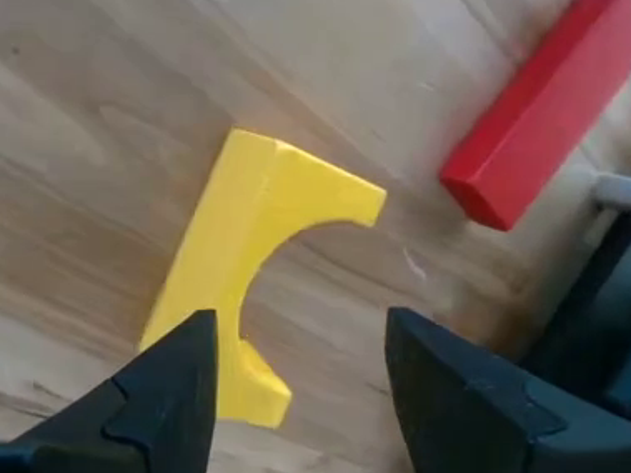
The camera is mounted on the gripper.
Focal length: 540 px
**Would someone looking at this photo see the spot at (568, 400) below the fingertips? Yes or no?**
yes

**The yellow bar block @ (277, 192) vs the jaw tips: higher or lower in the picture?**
higher

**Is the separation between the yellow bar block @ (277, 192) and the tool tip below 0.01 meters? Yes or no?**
no

